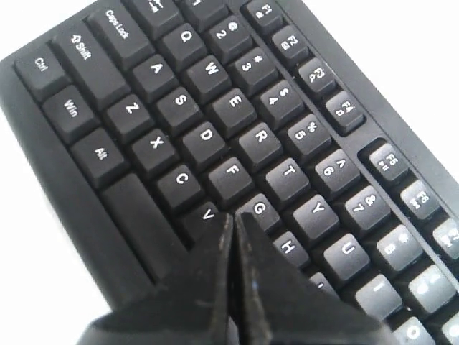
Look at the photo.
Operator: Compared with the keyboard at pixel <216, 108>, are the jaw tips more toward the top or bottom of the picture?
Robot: bottom
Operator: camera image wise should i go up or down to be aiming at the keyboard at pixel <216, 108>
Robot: up
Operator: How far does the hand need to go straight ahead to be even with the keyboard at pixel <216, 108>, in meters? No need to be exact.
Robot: 0.05 m
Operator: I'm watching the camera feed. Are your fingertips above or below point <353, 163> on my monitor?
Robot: below
